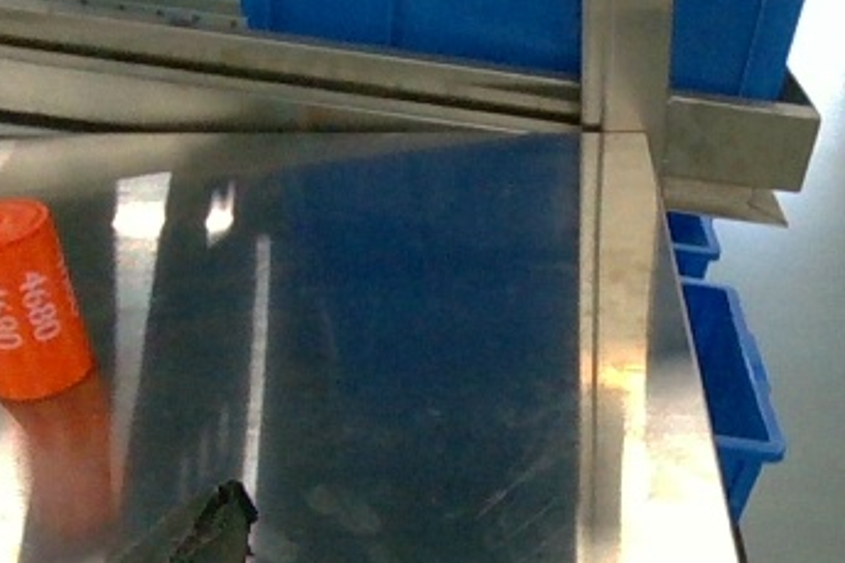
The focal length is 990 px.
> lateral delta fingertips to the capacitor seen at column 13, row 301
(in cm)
24.9 cm to the left, approximately.
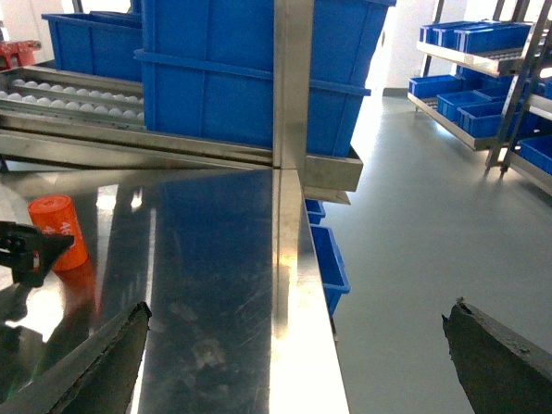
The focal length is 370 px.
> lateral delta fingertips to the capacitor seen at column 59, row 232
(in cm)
24.7 cm to the left, approximately.
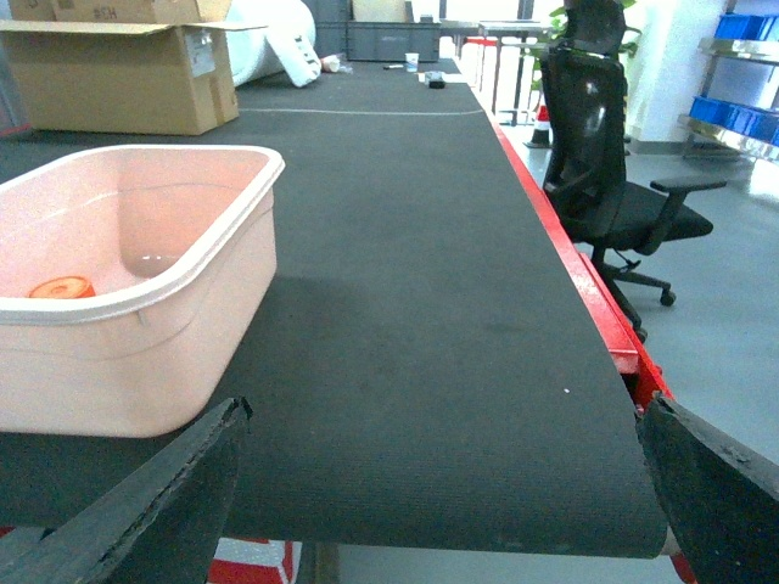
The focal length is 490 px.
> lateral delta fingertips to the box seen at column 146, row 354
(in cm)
17.3 cm to the left, approximately.
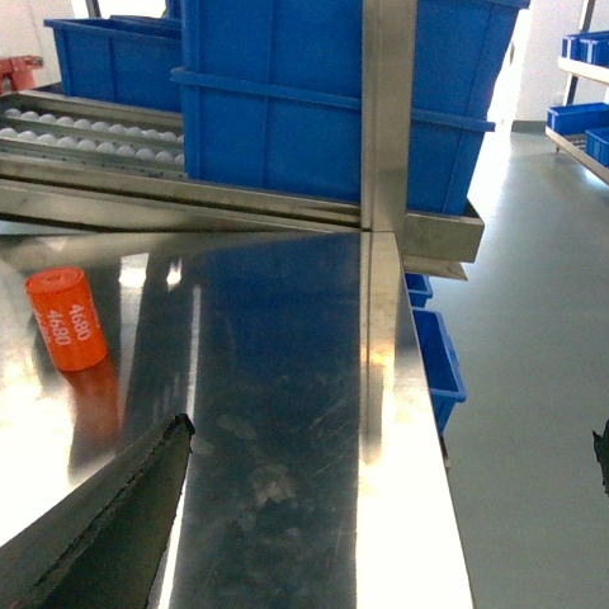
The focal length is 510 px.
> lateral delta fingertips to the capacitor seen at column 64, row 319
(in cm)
25.1 cm to the left, approximately.
